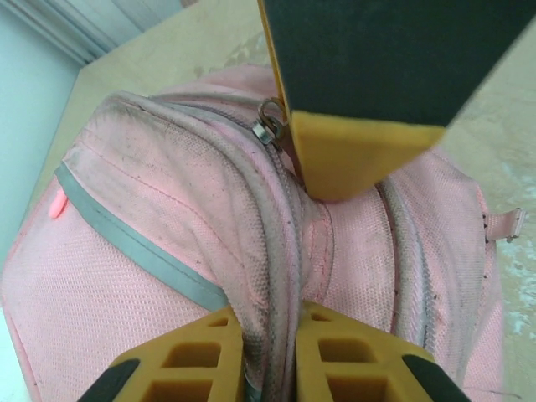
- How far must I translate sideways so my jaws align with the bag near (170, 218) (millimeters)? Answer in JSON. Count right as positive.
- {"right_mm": -34}
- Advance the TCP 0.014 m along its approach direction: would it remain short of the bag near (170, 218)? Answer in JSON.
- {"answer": true}
